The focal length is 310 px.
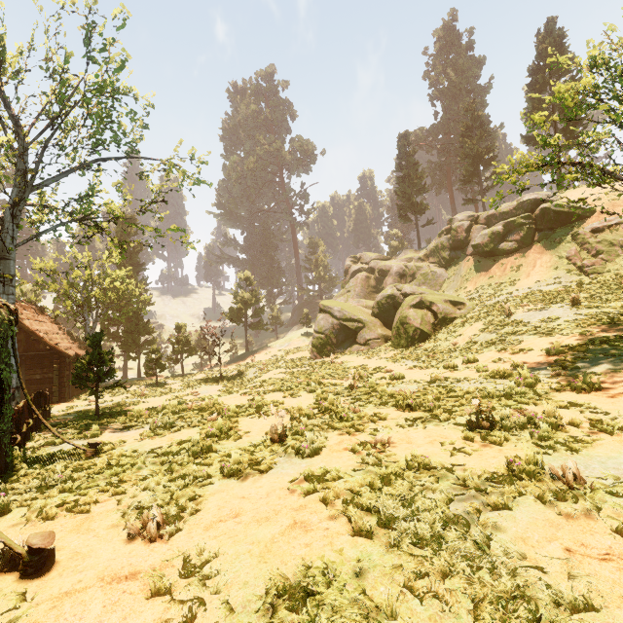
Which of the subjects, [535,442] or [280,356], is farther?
[280,356]

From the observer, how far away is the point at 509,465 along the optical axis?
4.80 m

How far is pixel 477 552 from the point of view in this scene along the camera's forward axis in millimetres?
3146

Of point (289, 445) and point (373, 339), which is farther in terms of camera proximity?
point (373, 339)

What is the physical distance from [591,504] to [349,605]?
10.1ft

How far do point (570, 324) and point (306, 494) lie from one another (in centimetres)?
1435

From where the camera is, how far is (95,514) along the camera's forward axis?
4777 millimetres

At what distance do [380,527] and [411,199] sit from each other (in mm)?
42842

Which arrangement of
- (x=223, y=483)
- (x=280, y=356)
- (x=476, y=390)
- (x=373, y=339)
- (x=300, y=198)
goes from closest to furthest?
(x=223, y=483) → (x=476, y=390) → (x=373, y=339) → (x=280, y=356) → (x=300, y=198)

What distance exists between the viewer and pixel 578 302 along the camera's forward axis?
50.4 ft

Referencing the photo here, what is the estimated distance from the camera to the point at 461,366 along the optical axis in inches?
515

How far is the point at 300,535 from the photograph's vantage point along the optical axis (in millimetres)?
3799

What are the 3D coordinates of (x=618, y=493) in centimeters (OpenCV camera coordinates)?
(383, 226, 388)

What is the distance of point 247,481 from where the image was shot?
17.8 feet

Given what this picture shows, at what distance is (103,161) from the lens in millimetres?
14016

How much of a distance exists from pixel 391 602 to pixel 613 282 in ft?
75.5

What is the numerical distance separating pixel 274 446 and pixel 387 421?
9.65 feet

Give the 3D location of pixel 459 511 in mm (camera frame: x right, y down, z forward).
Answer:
(1842, 2482, 3865)

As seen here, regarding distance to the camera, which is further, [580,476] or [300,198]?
[300,198]

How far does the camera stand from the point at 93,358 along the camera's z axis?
42.4 feet

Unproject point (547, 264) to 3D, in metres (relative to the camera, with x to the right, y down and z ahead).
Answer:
(16.99, -3.40, 22.42)

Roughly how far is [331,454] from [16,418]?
26.6ft

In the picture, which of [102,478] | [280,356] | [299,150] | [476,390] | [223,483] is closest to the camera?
[223,483]
